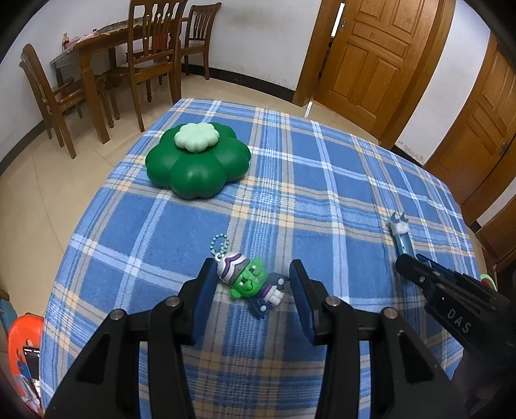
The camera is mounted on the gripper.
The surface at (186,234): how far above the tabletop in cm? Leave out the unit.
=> 0.0
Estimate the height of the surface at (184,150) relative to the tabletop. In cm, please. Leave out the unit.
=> 2.8
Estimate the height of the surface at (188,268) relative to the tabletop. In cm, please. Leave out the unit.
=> 0.0
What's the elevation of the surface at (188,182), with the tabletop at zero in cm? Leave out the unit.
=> 1.9
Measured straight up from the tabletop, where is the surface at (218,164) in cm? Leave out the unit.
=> 2.2
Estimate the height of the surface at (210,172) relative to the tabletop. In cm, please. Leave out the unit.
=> 2.2
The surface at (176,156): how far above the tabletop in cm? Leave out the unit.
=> 2.7
